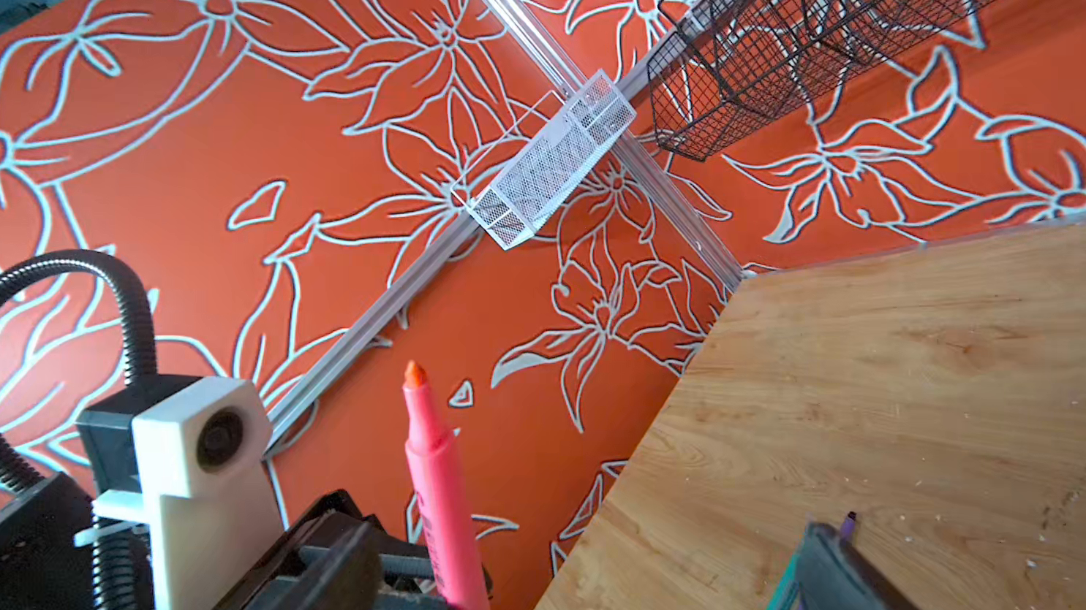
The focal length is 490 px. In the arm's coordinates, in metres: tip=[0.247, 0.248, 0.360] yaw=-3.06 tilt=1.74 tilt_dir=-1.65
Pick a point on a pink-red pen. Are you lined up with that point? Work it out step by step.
Pink-red pen: pixel (433, 458)
Going straight down, the gripper lands: below the picture
Error right in the picture ≈ -0.042 m
Error up in the picture ≈ 0.051 m
Picture right, in the arm's axes = (cos(yaw), sin(yaw)) = (cos(-3.06), sin(-3.06)) = (-0.997, -0.082)
Picture up, in the arm's axes = (-sin(yaw), cos(yaw)) = (0.082, -0.997)
Move = error right × picture right + error up × picture up = -0.042 × (-0.997, -0.082) + 0.051 × (0.082, -0.997) = (0.046, -0.047) m
Goal = tip + move = (0.247, 0.248) + (0.046, -0.047) = (0.293, 0.201) m
Length of the move = √(0.046² + (-0.047)²) = 0.066 m
Lined up (within 0.02 m)? 0.066 ≥ 0.02, so no
